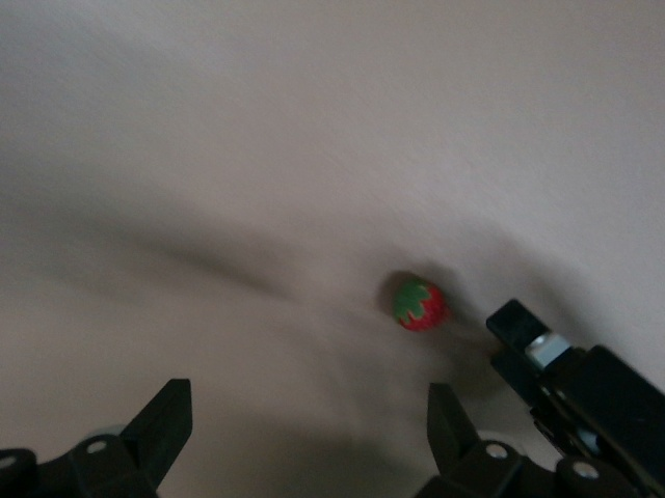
I'd like the distance from the camera to point (113, 313).
A: 0.460 m
B: 0.229 m
B
What's the spatial distance between point (458, 30) and point (599, 348)?
A: 0.260 m
B: 0.570 m
C: 0.176 m
D: 0.385 m
C
Which is closest to the camera between point (458, 30) and point (599, 348)?
A: point (599, 348)
B: point (458, 30)
A
Is point (502, 133) further back in the scene than point (623, 296)?
A: No
B: Yes
A
Find the real distance, not the image one, between point (113, 313) and point (502, 133).
A: 0.247 m
B: 0.426 m
A
How far is it from point (623, 296) over to point (388, 276)?
A: 0.077 m
B: 0.168 m
B
Who's farther from the camera here, point (388, 276) or point (307, 20)?
A: point (388, 276)
B: point (307, 20)
A
